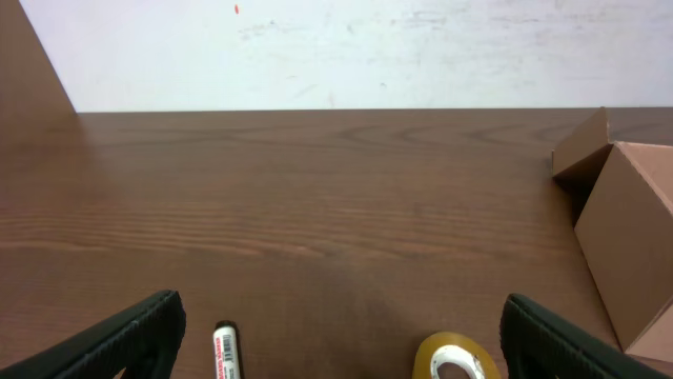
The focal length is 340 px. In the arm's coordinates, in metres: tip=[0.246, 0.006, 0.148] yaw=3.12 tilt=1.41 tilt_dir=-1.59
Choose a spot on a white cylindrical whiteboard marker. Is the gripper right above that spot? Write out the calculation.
White cylindrical whiteboard marker: at (225, 336)
Where the gripper would land: below the image
Error right in the image ≈ -0.088 m
Error up in the image ≈ 0.084 m
Image right, in the arm's axes = (cos(yaw), sin(yaw)) = (cos(3.12), sin(3.12)) = (-1.000, 0.022)
Image up, in the arm's axes = (-sin(yaw), cos(yaw)) = (-0.022, -1.000)
Move = error right × image right + error up × image up = -0.088 × (-1.000, 0.022) + 0.084 × (-0.022, -1.000) = (0.086, -0.086) m
New position = tip + move = (0.246, 0.006) + (0.086, -0.086) = (0.332, -0.080) m
Distance to move = √(0.086² + (-0.086)²) = 0.122 m
Lined up (within 0.02 m)? 0.122 ≥ 0.02, so no
